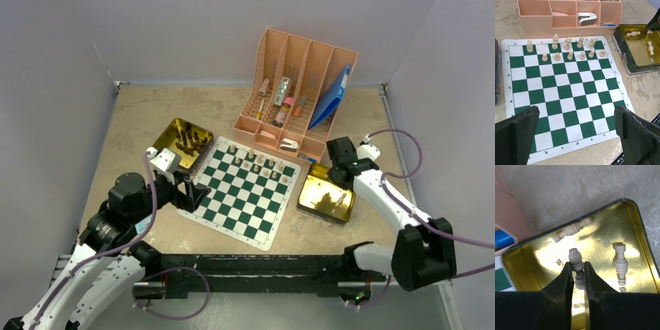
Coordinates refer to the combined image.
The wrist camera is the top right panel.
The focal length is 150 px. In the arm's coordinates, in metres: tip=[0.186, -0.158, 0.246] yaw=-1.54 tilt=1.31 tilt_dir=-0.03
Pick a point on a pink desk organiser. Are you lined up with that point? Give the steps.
Pink desk organiser: pixel (541, 17)
Going straight down, the gripper lands at: (559, 138)
Error right in the picture ≈ -0.077 m
Error up in the picture ≈ 0.288 m
Picture right, in the arm's axes = (cos(yaw), sin(yaw)) = (cos(-1.54), sin(-1.54)) = (0.031, -1.000)
Picture up, in the arm's axes = (-sin(yaw), cos(yaw)) = (1.000, 0.031)
Move = error right × picture right + error up × picture up = -0.077 × (0.031, -1.000) + 0.288 × (1.000, 0.031) = (0.286, 0.086) m
Target = tip + move = (0.186, -0.158) + (0.286, 0.086) = (0.472, -0.072) m
Distance to move = √(0.286² + 0.086²) = 0.299 m
Lined up (within 0.02 m)? 0.299 ≥ 0.02, so no
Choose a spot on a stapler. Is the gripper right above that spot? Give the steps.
Stapler: pixel (587, 19)
Going straight down, the gripper lands at: (559, 138)
Error right in the picture ≈ 0.054 m
Error up in the picture ≈ 0.355 m
Picture right, in the arm's axes = (cos(yaw), sin(yaw)) = (cos(-1.54), sin(-1.54)) = (0.031, -1.000)
Picture up, in the arm's axes = (-sin(yaw), cos(yaw)) = (1.000, 0.031)
Move = error right × picture right + error up × picture up = 0.054 × (0.031, -1.000) + 0.355 × (1.000, 0.031) = (0.357, -0.043) m
Target = tip + move = (0.186, -0.158) + (0.357, -0.043) = (0.543, -0.201) m
Distance to move = √(0.357² + (-0.043)²) = 0.360 m
Lined up (within 0.02 m)? 0.360 ≥ 0.02, so no
